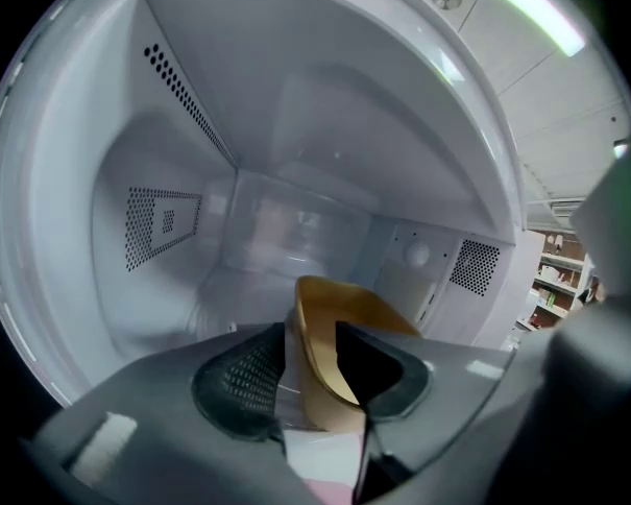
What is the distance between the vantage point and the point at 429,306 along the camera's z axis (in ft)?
0.589

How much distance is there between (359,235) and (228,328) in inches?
10.81

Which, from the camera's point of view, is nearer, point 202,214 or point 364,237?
point 202,214

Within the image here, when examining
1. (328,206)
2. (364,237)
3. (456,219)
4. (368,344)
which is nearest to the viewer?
(368,344)

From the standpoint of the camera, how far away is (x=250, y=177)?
229mm

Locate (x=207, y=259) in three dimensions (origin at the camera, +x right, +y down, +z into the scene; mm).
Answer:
(-166, 11, 213)

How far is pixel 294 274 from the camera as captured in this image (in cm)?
29.8

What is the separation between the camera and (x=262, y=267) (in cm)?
27.7

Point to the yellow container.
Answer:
(322, 397)

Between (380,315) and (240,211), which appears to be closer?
(380,315)

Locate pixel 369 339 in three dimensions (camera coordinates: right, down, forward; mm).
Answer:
(28, 46, 74)

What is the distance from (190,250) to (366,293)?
23.3 centimetres

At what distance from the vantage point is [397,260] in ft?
0.799

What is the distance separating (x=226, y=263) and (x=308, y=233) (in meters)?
0.157

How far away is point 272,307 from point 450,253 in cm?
24.4

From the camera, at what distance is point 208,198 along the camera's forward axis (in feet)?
0.586

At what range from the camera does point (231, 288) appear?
0.208m

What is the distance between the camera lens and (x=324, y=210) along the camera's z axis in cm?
28.2
